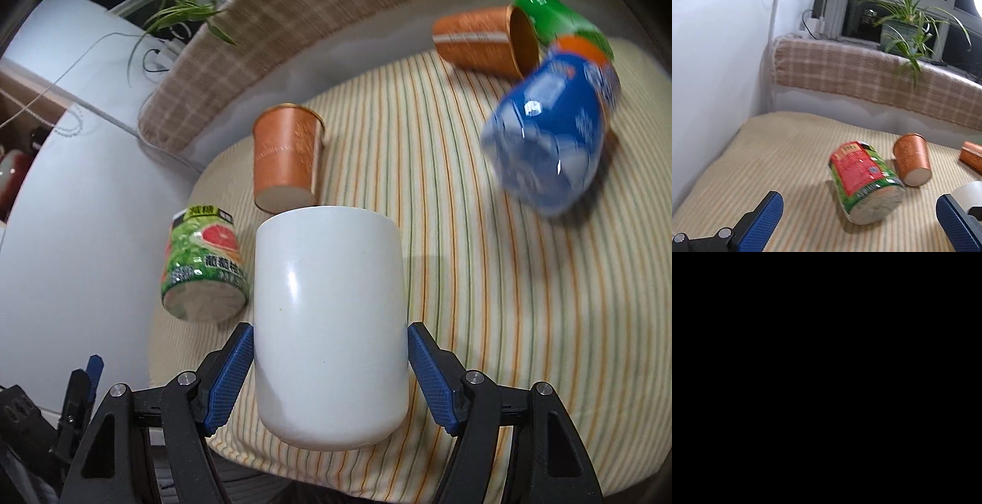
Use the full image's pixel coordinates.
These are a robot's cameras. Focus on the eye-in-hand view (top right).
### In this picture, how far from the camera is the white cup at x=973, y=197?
18.8 centimetres

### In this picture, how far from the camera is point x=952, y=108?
43.6 centimetres

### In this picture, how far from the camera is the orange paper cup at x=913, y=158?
29.1 centimetres

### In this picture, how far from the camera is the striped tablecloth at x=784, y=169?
31.3 centimetres

